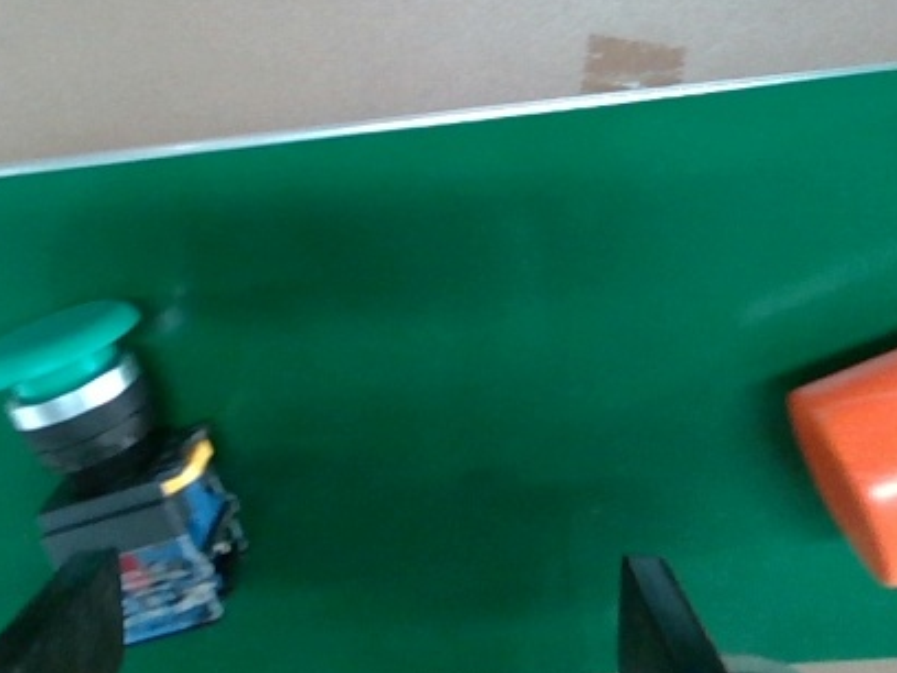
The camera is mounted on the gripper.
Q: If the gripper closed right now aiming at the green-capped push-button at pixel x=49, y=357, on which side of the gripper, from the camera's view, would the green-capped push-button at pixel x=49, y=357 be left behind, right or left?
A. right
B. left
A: B.
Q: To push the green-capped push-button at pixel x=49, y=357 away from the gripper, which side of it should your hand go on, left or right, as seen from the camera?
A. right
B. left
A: A.
